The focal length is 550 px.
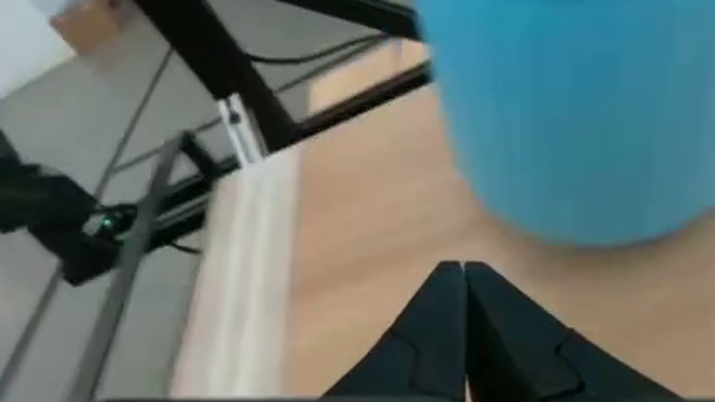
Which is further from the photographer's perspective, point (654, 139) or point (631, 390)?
point (654, 139)

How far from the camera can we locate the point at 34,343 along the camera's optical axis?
2.34m

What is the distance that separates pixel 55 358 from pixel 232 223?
2284 mm

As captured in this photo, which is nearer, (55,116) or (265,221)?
(265,221)

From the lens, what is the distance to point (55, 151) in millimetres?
3505

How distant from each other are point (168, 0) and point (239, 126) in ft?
0.35

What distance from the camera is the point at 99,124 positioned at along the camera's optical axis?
11.439ft

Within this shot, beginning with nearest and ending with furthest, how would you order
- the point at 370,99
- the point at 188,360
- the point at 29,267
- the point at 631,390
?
1. the point at 631,390
2. the point at 188,360
3. the point at 370,99
4. the point at 29,267

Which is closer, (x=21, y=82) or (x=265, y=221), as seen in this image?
(x=265, y=221)

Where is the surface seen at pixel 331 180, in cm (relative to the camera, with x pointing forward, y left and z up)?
(23.4, 1.0, 0.9)

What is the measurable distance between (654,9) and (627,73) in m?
0.01

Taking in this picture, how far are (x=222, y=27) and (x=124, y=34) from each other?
15.876ft

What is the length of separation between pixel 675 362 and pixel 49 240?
1.926ft

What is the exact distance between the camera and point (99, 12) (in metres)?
4.50

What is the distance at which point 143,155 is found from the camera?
2916 millimetres

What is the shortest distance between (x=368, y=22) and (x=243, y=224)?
0.745 ft

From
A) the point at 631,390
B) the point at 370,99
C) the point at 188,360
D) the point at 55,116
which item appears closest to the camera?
the point at 631,390

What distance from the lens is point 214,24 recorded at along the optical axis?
431 mm

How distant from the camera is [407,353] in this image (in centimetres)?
6.9

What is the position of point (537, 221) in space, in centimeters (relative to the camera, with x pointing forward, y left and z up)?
(13.9, -4.7, -0.5)

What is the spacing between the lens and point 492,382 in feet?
0.26

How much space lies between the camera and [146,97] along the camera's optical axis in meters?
3.46

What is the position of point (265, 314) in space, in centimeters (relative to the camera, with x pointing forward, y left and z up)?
(19.5, 3.1, -3.9)
